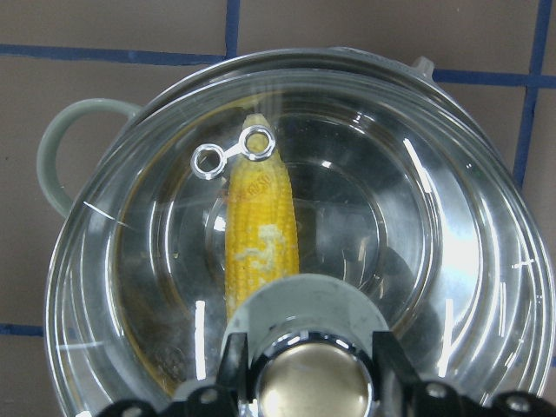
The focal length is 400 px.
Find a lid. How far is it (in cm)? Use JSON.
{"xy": [410, 212], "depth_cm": 26.7}
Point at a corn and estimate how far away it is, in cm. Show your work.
Position in the image: (261, 230)
Endpoints: (225, 234), (296, 234)
Apparent span = 296 - 225 = 71 px
Physical span: about 4.5 cm
Distance from the camera = focal length * physical span / apparent span = 400 * 4.5 / 71 = 25.4 cm
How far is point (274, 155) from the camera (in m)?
0.259
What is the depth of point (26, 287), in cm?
35.2
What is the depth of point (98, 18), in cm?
31.6
